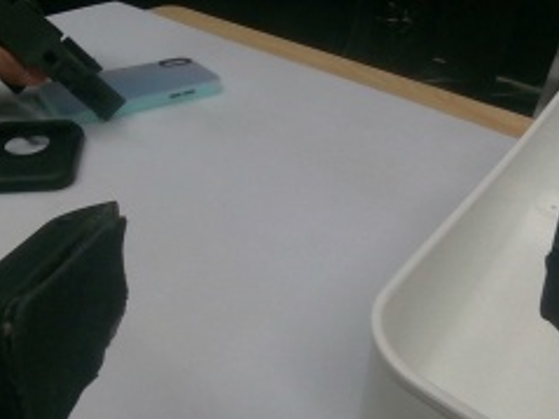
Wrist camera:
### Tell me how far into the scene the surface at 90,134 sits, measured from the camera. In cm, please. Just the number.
39.0

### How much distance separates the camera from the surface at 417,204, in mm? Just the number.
339

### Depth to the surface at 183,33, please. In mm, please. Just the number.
584

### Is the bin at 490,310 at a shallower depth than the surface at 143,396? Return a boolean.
false

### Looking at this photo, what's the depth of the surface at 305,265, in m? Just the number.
0.286

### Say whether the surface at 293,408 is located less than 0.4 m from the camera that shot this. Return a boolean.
true

